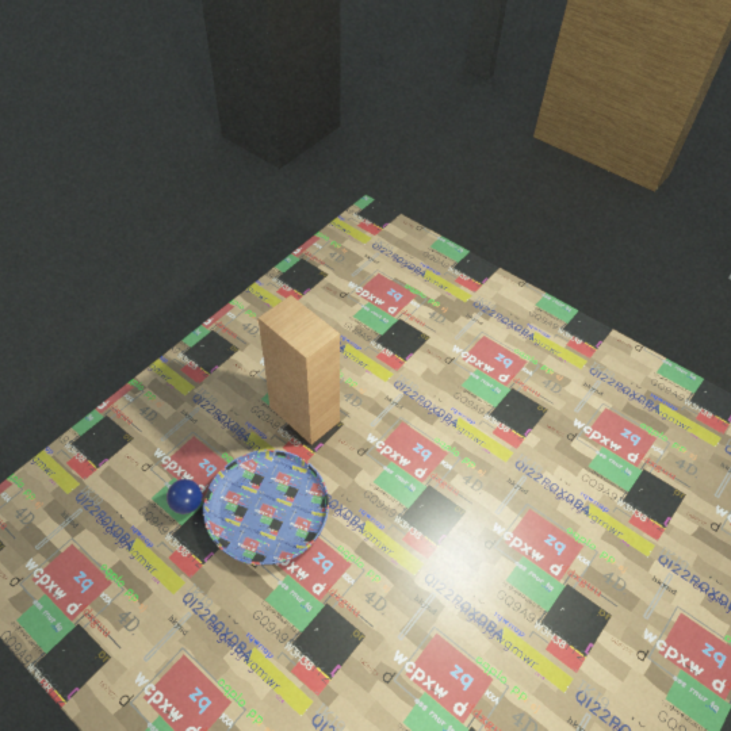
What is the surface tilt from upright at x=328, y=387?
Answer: 0°
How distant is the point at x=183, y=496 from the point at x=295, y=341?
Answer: 12in
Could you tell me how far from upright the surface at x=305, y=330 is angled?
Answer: 90°
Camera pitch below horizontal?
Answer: 53°
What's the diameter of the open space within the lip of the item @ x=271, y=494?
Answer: 8in
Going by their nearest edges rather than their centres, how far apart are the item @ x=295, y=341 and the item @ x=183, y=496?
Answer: 8in
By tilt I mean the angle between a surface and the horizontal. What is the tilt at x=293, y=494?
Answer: 0°
